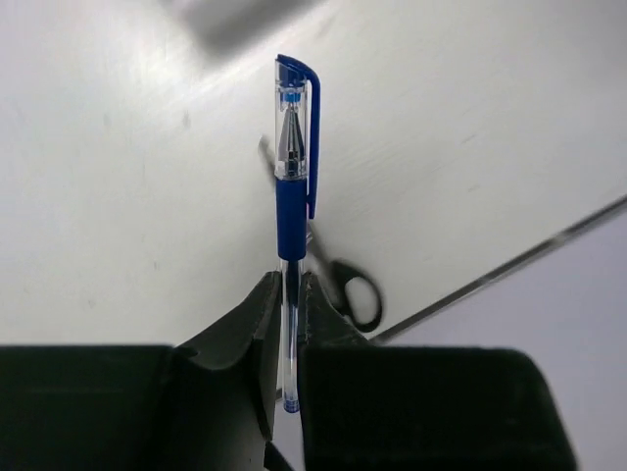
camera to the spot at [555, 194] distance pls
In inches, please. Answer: 11.2
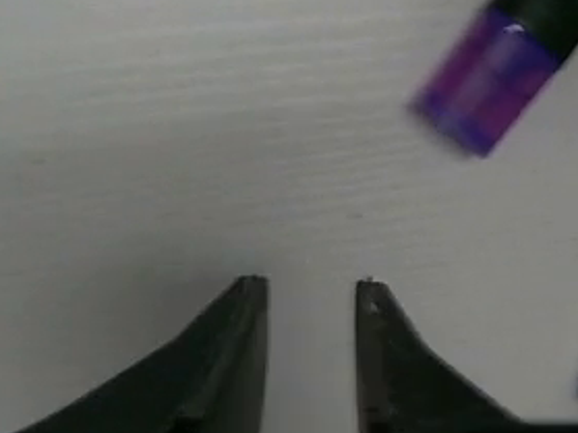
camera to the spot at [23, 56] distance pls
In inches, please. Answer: 8.3
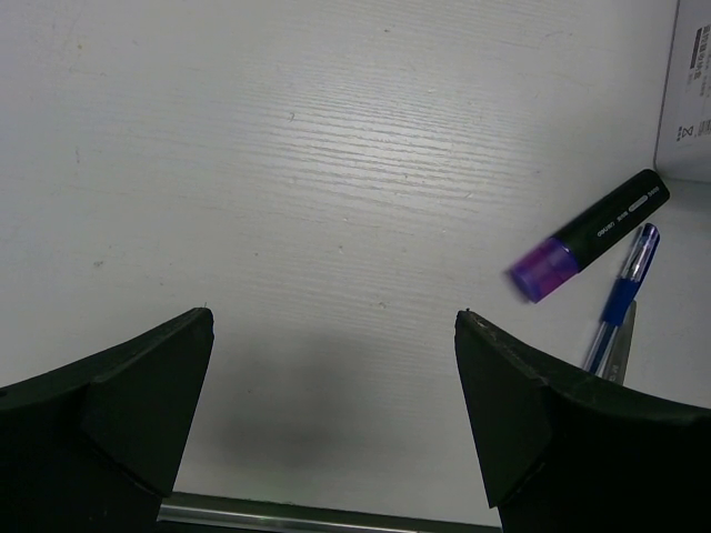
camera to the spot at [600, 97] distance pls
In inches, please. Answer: 10.3
